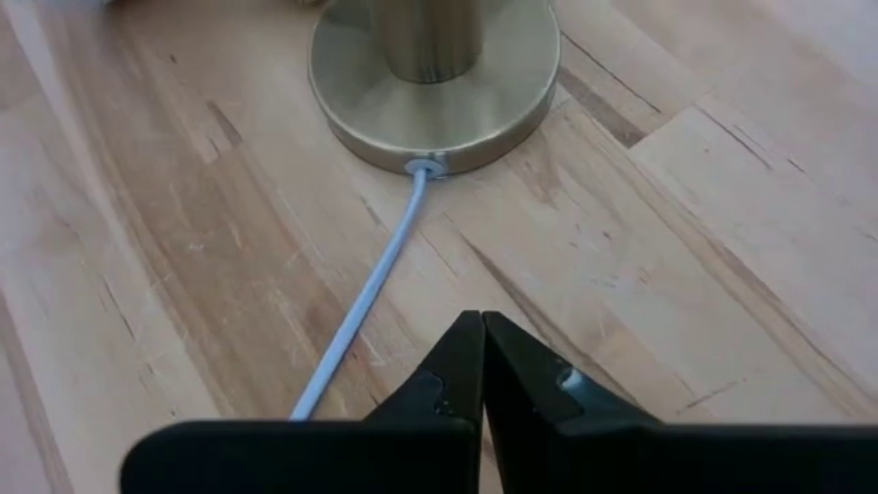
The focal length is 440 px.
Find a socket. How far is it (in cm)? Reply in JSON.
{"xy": [432, 62], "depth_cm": 15.2}
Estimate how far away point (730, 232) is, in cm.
14.8
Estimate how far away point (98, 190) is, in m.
0.17
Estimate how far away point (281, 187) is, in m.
0.17
